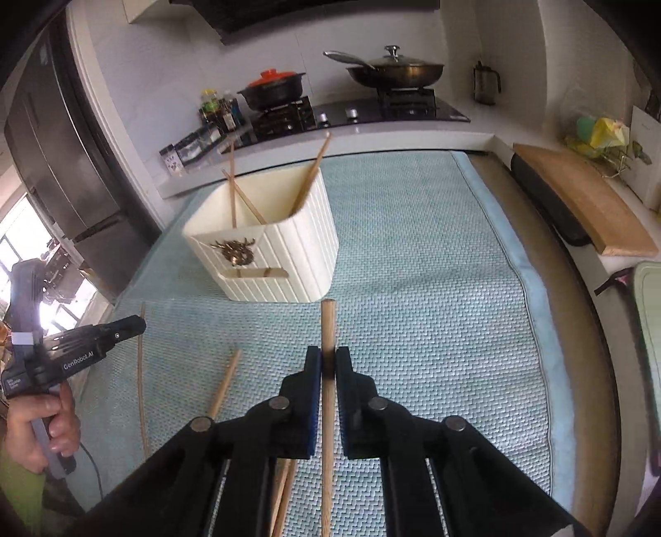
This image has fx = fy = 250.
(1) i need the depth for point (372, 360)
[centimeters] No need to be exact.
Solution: 26 centimeters
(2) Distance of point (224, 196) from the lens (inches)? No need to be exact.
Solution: 13 inches
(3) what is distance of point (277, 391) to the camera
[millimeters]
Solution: 255 millimeters
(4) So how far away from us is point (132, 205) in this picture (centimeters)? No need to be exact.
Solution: 69 centimeters
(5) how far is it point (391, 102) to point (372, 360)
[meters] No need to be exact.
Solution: 0.77 meters
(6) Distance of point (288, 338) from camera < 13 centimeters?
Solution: nope
